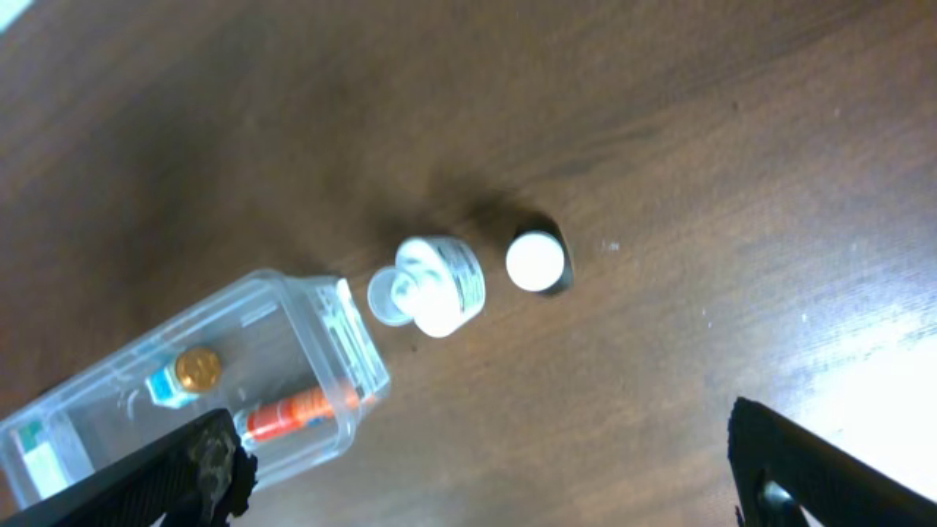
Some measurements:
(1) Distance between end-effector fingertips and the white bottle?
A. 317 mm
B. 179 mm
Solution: B
